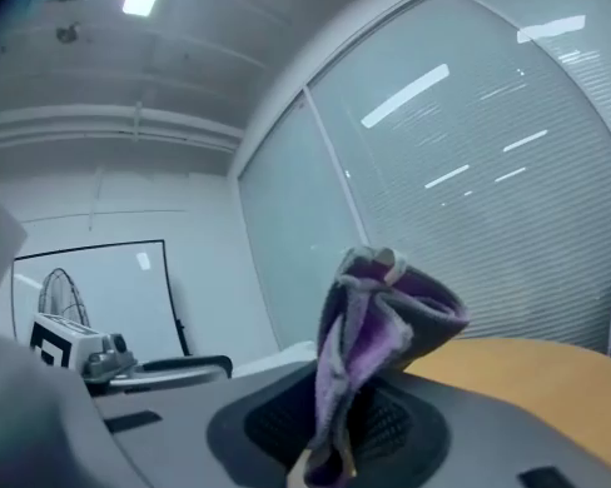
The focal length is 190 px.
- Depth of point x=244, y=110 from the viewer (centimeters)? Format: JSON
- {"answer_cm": 179.8}
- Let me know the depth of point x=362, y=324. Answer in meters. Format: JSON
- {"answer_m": 0.064}
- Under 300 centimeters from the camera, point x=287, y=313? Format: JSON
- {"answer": true}
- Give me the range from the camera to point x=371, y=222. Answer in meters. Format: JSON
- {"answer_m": 0.823}
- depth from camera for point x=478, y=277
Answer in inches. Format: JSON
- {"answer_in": 19.1}
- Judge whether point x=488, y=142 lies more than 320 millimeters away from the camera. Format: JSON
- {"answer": true}
